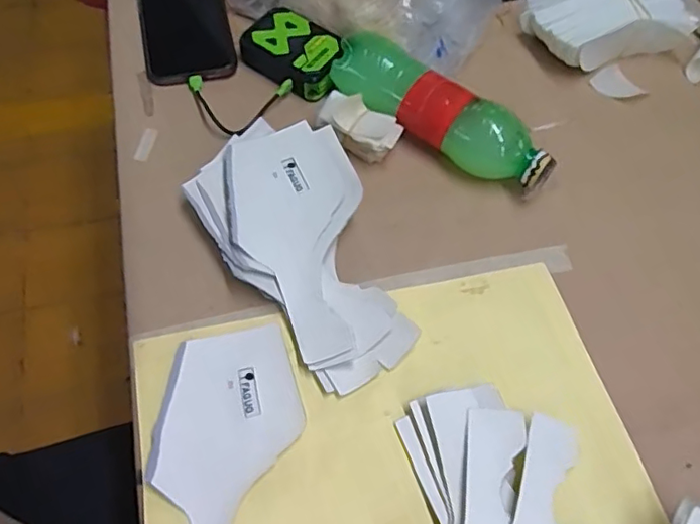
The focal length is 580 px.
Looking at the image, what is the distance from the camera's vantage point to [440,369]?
1.350 ft

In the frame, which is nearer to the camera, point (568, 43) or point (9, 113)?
point (568, 43)

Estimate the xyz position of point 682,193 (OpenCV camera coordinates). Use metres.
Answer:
(0.285, -0.058, 0.499)

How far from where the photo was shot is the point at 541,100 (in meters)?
0.55

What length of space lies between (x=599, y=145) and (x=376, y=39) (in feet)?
0.72

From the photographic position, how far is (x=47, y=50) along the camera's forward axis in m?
1.53

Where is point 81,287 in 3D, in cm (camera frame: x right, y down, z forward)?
(-54.9, 5.3, 118.9)

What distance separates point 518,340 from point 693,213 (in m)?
0.20

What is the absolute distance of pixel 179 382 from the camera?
0.39 m

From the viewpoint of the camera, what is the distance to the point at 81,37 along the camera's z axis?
153.0 centimetres

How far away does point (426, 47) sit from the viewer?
20.92 inches

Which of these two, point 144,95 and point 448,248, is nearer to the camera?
point 448,248

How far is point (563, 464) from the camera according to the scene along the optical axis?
366mm

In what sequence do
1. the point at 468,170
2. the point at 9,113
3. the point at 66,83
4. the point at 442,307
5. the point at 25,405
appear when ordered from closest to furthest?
the point at 442,307, the point at 468,170, the point at 25,405, the point at 9,113, the point at 66,83

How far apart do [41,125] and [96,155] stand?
173 millimetres

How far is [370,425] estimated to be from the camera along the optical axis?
15.27 inches

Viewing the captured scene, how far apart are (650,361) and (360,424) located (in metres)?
0.22

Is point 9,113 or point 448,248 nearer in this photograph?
point 448,248

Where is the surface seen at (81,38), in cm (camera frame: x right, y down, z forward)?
(-70.7, -58.8, 153.0)

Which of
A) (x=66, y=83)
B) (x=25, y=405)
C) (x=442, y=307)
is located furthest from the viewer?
(x=66, y=83)

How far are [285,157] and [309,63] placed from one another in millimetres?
106

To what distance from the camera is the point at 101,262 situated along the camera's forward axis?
120.4 cm

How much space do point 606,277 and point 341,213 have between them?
0.21 meters
